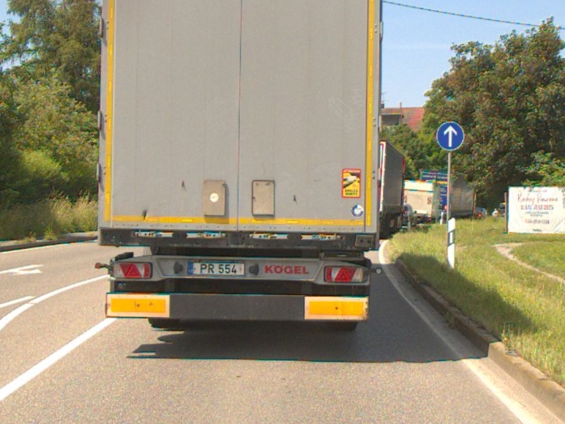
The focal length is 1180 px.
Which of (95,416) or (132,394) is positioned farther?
(132,394)

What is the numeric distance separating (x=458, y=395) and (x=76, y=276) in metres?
12.7

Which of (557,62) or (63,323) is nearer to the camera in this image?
(63,323)

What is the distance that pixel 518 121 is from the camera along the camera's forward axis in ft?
167

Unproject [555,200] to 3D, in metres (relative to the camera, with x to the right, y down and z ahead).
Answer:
(10.59, -0.44, 45.76)

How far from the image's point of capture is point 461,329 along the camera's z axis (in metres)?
13.5

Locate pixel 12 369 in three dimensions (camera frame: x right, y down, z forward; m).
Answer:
(-2.27, 1.26, 9.99)

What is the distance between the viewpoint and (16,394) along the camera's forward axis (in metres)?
8.91

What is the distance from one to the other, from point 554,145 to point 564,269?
22348 millimetres

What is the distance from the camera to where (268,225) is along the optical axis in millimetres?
10681

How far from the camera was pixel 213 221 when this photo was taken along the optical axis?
10551 mm

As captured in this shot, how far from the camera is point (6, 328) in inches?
512

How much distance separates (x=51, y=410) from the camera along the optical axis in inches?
324

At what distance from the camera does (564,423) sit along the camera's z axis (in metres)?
7.93

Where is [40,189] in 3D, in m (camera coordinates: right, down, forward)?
(-7.81, -0.71, 38.23)

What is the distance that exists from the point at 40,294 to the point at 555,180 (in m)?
33.2

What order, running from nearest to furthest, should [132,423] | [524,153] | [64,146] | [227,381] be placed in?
[132,423] < [227,381] < [64,146] < [524,153]

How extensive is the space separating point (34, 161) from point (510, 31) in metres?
23.9

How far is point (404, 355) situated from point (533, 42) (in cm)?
4116

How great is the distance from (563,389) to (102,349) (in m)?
4.75

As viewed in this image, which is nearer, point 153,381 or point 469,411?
point 469,411

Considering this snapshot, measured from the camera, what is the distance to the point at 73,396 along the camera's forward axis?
8871 millimetres

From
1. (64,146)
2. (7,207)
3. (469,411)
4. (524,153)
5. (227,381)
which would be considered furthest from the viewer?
(524,153)
